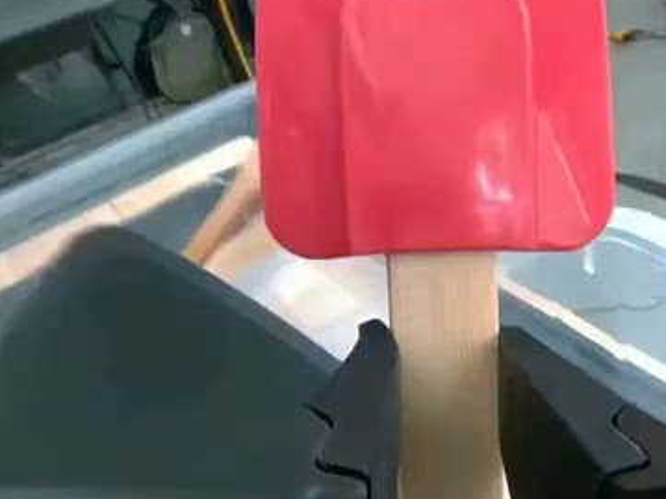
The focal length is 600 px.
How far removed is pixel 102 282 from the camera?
16.7cm

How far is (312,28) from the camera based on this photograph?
103 mm

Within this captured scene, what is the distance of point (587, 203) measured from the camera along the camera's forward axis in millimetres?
98

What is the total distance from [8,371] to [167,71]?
3.374 m

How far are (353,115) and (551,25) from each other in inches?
1.41

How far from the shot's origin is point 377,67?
98 mm

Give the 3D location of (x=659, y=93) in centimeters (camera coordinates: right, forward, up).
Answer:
(133.6, 231.9, 63.9)

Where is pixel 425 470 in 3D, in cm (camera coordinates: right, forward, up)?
(1.5, 9.8, -3.6)

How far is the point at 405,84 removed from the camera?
0.098 meters

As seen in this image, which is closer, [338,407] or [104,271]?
[338,407]

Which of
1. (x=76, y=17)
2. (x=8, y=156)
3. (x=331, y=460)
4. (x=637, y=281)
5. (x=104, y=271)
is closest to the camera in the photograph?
(x=331, y=460)

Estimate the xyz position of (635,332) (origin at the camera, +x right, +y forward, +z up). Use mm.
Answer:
(109, 206, -30)

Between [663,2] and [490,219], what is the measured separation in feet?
11.921

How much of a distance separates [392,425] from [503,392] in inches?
0.78

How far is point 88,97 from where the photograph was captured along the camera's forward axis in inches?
131.04

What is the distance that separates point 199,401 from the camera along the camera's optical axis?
0.559 ft

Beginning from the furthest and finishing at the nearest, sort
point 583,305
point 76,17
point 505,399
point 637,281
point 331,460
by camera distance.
point 76,17
point 583,305
point 637,281
point 505,399
point 331,460

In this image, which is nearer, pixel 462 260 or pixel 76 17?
pixel 462 260

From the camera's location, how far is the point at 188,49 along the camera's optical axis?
3.306 metres

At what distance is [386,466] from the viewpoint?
0.074 meters

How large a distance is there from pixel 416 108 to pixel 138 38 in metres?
3.607

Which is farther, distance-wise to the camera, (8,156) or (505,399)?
(8,156)
